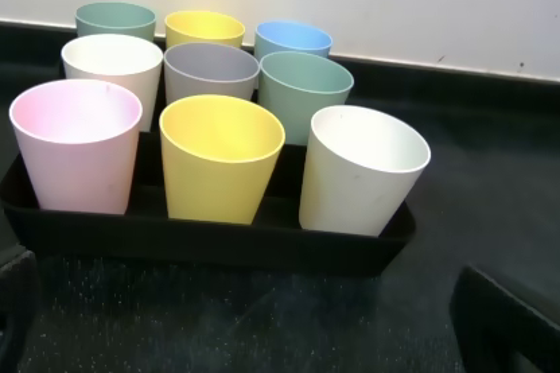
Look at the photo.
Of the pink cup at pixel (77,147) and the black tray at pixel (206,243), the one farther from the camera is the black tray.
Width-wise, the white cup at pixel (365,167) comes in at seven centimetres.
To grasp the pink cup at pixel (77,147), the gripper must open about seven centimetres.
